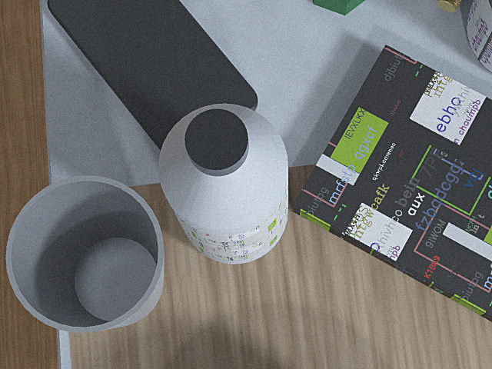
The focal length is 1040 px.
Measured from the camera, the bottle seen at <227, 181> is 51 centimetres away.
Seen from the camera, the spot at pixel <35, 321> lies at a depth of 152 centimetres.
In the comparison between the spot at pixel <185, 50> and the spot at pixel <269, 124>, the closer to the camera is the spot at pixel <269, 124>.
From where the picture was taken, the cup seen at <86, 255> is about 65 centimetres away.
